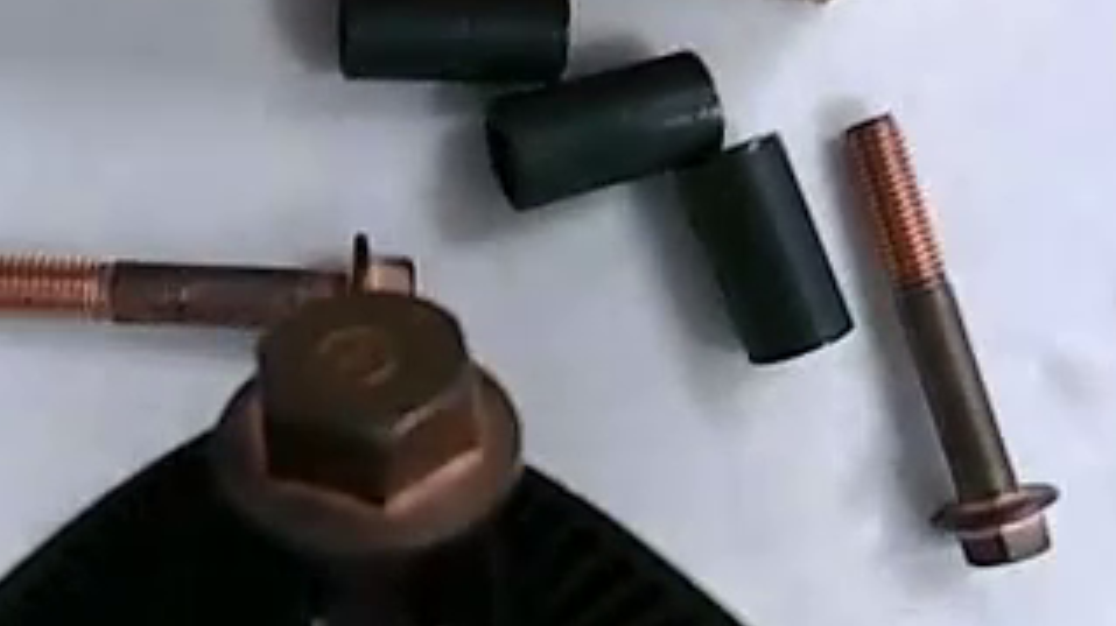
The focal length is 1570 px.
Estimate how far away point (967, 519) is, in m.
0.261
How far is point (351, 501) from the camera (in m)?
0.115
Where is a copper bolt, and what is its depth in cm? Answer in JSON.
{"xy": [379, 456], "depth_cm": 11.1}
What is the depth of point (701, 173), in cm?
25.4
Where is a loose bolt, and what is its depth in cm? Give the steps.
Position in the image: (932, 326)
Edges: (843, 141), (1023, 562)
Size in pixels = √((1023 − 843)² + (562 − 141)²) = 458 px
True size ≈ 7.5 cm
Depth = focal length × true size / size in pixels = 1570 × 7.5 / 458 = 25.7 cm
